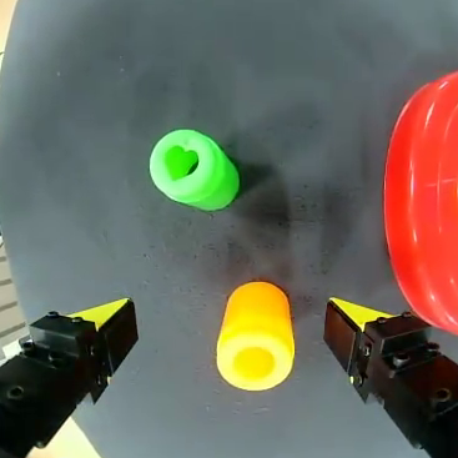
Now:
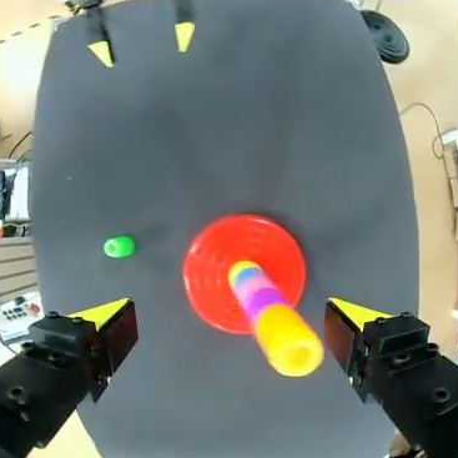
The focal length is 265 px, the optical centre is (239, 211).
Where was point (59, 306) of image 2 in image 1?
hidden
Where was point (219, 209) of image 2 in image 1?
[410, 56]
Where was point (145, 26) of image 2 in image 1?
out of view
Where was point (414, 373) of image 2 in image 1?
on the gripper
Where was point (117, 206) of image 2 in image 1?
[162, 81]
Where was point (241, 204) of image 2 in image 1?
[440, 51]
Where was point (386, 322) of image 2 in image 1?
on the gripper
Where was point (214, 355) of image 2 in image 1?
hidden
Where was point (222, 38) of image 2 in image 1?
out of view
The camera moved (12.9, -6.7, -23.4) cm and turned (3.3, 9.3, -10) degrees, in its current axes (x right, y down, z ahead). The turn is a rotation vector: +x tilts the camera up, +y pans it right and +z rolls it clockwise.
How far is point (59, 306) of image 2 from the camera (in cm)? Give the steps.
Same point in image 1: hidden, so can't triangulate
Estimated depth ≈ 34.4 cm
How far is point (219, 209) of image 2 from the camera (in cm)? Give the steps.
Same point in image 1: (410, 56)
Lens distortion: too large to triangulate
Estimated depth ≈ 37.3 cm
